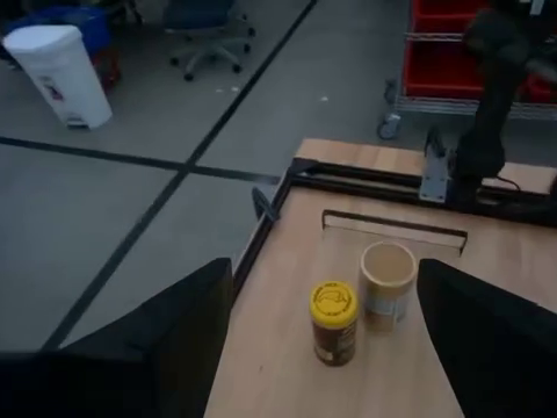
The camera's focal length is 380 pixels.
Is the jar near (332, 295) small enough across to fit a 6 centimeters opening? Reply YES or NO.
YES
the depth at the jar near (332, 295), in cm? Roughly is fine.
The jar near (332, 295) appears at a camera distance of 37 centimeters.
